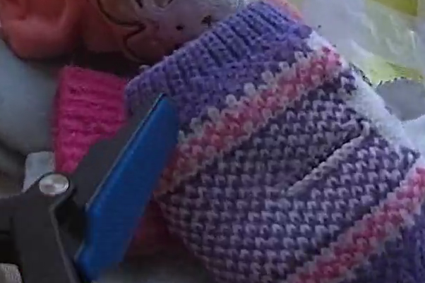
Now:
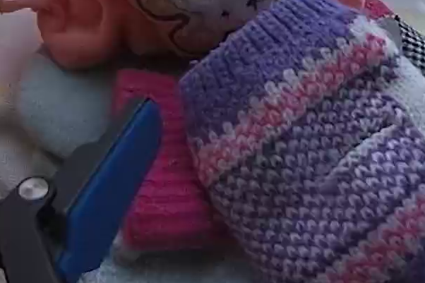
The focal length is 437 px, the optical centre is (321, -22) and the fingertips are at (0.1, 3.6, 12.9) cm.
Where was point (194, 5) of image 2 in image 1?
[151, 15]
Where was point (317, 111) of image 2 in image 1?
[280, 122]
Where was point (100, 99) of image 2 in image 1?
[48, 91]
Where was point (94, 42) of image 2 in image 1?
[52, 34]
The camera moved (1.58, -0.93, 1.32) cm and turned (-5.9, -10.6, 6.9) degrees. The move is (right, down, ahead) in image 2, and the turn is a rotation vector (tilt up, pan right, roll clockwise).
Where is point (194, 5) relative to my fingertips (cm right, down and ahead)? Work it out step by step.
In image 1: (151, 15)
Lens distortion: significant, but it mostly cancels in the depth
Corrected for the turn = (151, 15) rotated by (5.9, 10.6, -6.9) degrees = (242, -17)
Shift in x = 242 − 194 = 48 px
Pixels from centre = 242 − 321 = -79 px
Depth = (focal length × move right − pixels from centre × move ahead) / shift = (437 × 1.58 − (-79) × 1.32) / 48 = (690.46 − (-104.28)) / 48 = 794.74 / 48 = 16.6 cm
Right of the camera ≈ -5.0 cm
Down from the camera ≈ 1.1 cm
Offset = (right, down, depth) − fingertips = (-5.0, 1.1, 16.6) − (0.1, 3.6, 12.9) = (-5.1, -2.5, 3.7) cm
If I closed now, would that point be between the fingertips? no
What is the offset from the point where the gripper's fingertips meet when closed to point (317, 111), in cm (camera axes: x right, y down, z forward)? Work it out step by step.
In image 1: (280, 122)
Lens distortion: small
Corrected for the turn = (280, 122) rotated by (5.9, 10.6, -6.9) degrees = (375, 73)
Shift in x = 375 − 317 = 58 px
Pixels from centre = 375 − 321 = 54 px
Depth = (focal length × move right − pixels from centre × move ahead) / shift = (437 × 1.58 − 54 × 1.32) / 58 = (690.46 − 71.28) / 58 = 619.18 / 58 = 10.7 cm
Right of the camera = (x − centre x) × depth / focal length = (317 − 321) × 10.7 / 437 = -0.1 cm
Down from the camera = (y − centre y) × depth / focal length = (111 − (-22)) × 10.7 / 437 = 3.3 cm
Offset = (right, down, depth) − fingertips = (-0.1, 3.3, 10.7) − (0.1, 3.6, 12.9) = (-0.2, -0.3, -2.2) cm
If I closed now, would that point be between the fingertips? yes
